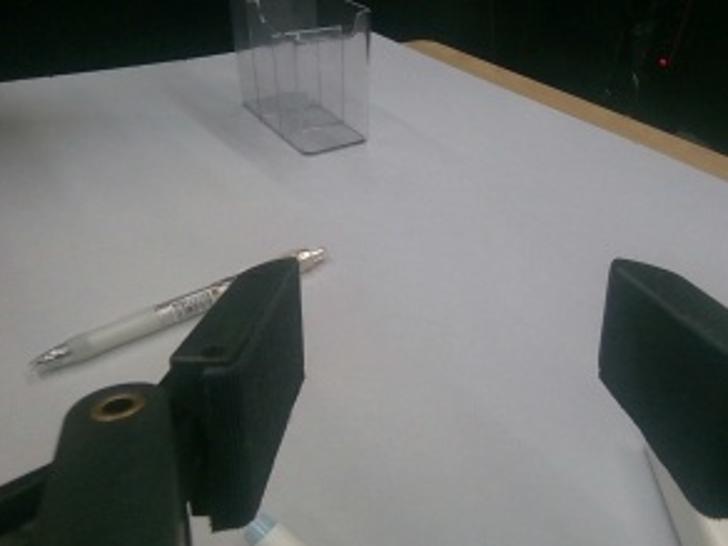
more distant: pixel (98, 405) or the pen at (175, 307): The pen at (175, 307)
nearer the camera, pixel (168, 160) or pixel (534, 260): Pixel (534, 260)
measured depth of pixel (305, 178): 0.392 m
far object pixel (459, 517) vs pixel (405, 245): Pixel (405, 245)
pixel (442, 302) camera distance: 0.289 m
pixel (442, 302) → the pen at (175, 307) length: 0.135 m
